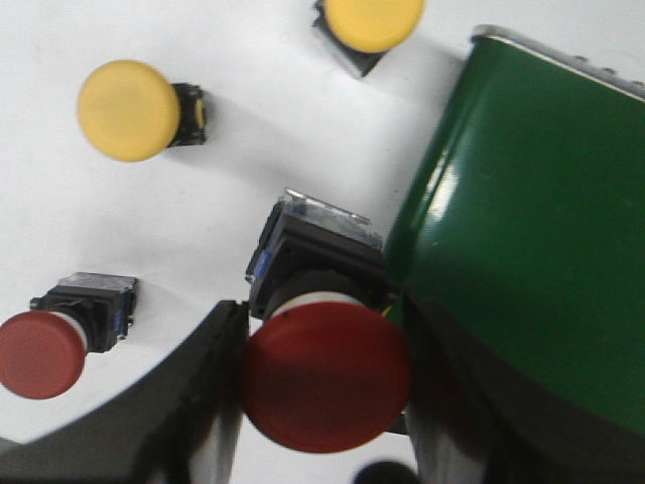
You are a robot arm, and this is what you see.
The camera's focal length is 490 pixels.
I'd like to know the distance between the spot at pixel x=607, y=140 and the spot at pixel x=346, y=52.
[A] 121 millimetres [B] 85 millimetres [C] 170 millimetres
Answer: A
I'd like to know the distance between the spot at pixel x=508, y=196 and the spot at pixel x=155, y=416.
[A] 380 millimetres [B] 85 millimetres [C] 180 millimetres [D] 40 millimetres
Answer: C
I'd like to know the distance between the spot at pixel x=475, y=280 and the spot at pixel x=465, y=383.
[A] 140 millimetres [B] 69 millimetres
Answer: A
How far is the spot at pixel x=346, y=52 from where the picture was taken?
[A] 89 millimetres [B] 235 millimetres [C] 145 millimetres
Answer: B
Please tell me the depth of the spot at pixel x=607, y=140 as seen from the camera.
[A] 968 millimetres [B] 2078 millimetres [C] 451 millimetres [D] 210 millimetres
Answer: D
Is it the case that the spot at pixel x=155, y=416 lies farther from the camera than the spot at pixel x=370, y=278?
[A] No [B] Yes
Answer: A
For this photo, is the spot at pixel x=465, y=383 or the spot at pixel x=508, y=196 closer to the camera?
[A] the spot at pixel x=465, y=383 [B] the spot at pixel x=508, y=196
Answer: A
